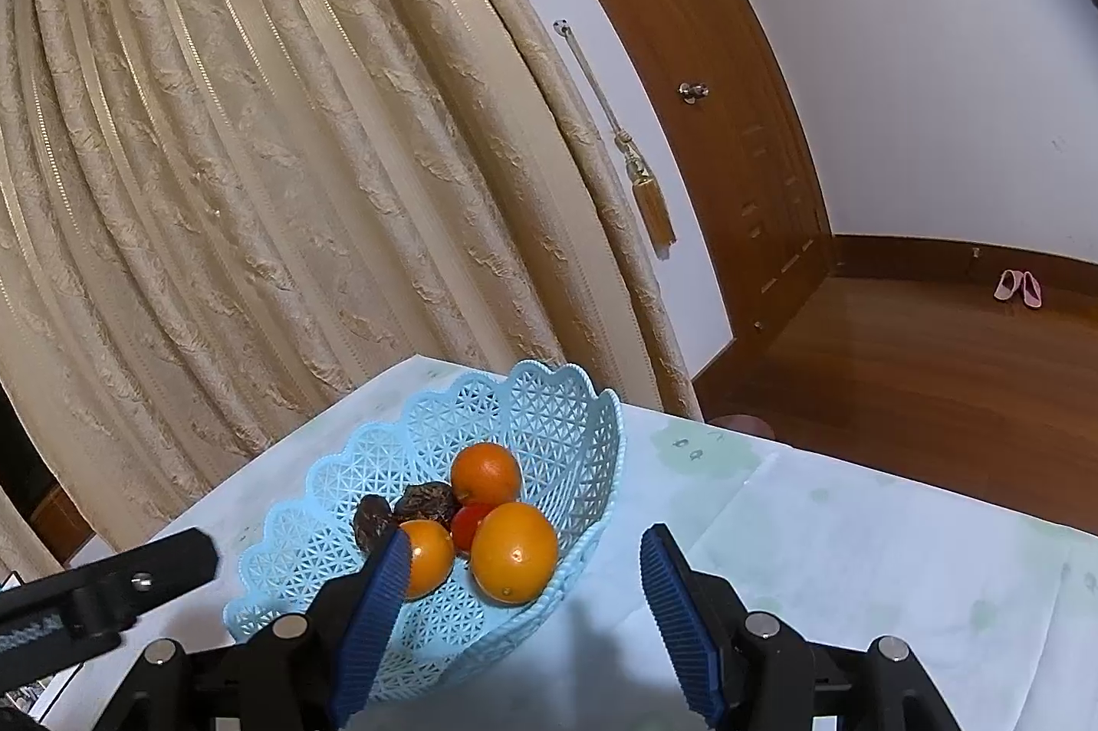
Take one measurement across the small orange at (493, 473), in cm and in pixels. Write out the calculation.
Physical span ≈ 3.6 cm
Opposite edges: (451, 471), (521, 475)
Apparent span = √((521 − 451)² + (475 − 471)²) = 70 px
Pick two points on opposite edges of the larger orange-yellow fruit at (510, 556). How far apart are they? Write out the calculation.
Physical span ≈ 4.1 cm
Opposite edges: (489, 595), (538, 509)
Apparent span = √((538 − 489)² + (595 − 509)²) = 99 px
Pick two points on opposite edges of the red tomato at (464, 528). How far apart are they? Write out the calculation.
Physical span ≈ 2.4 cm
Opposite edges: (455, 545), (479, 503)
Apparent span = √((479 − 455)² + (545 − 503)²) = 48 px
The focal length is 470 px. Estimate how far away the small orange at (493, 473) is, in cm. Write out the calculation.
Depth = focal length × physical span / apparent span = 470 × 3.6 / 70 = 24.2 cm
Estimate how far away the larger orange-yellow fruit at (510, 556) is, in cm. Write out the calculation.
Depth = focal length × physical span / apparent span = 470 × 4.1 / 99 = 19.5 cm
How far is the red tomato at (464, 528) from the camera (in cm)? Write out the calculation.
Depth = focal length × physical span / apparent span = 470 × 2.4 / 48 = 23.5 cm
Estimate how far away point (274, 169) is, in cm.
65.1
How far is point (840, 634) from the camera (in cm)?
11.8
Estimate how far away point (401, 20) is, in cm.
64.6
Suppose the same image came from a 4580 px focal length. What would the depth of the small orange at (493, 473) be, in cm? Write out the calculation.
Depth = focal length × physical span / apparent span = 4580 × 3.6 / 70 = 235.5 cm
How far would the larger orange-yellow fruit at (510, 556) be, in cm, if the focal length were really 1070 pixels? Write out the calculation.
Depth = focal length × physical span / apparent span = 1070 × 4.1 / 99 = 44.3 cm
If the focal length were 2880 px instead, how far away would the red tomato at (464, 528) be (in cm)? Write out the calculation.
Depth = focal length × physical span / apparent span = 2880 × 2.4 / 48 = 144.0 cm
